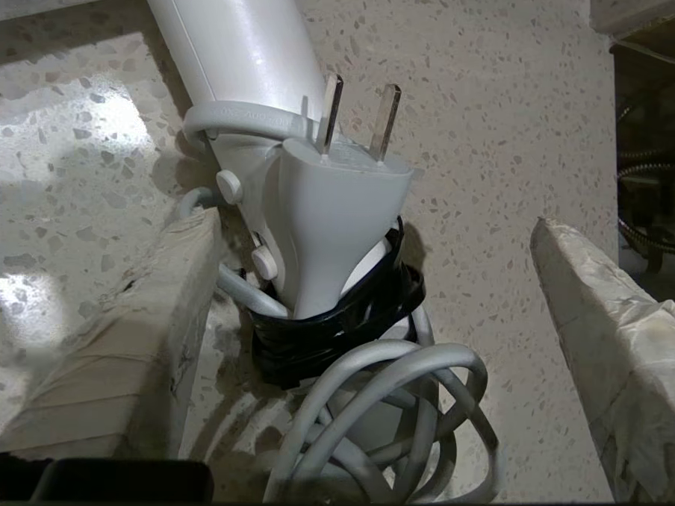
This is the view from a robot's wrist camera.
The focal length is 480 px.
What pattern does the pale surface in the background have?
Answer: Scattered grey and tan speckles
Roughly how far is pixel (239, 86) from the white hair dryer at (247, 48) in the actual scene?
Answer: about 8 mm
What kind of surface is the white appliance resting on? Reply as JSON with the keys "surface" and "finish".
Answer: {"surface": "pale speckled stone or terrazzo", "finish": "shiny"}
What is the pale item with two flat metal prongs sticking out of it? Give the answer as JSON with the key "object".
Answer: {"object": "electrical plug"}
